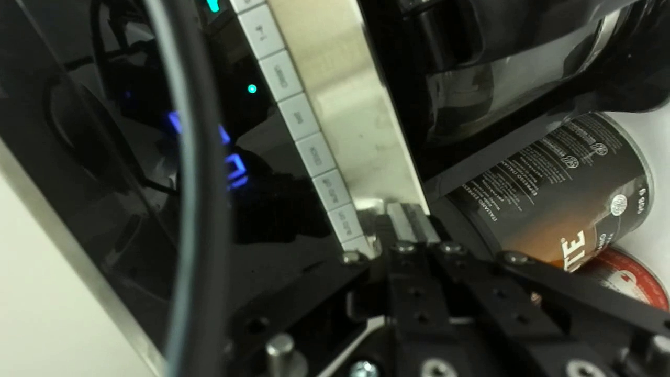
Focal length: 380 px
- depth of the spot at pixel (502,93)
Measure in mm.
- 227 mm.
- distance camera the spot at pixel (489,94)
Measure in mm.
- 224 mm.
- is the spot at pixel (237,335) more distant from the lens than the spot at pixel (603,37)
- No.
